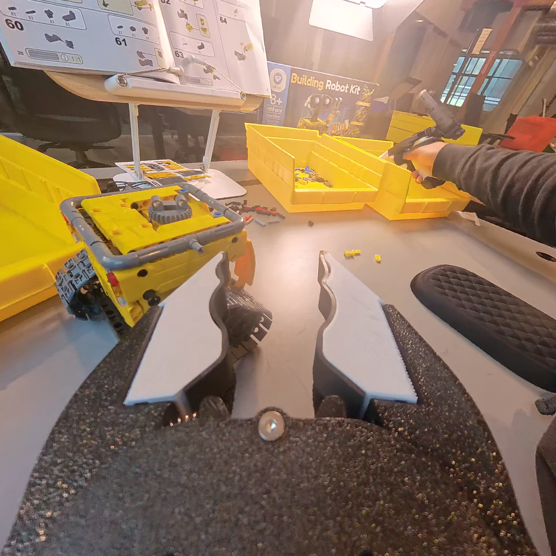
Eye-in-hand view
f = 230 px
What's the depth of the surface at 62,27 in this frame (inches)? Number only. 10.2
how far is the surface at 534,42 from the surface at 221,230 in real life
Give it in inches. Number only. 288.1
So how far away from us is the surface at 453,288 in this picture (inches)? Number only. 12.2
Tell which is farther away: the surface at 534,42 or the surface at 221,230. surface at 534,42
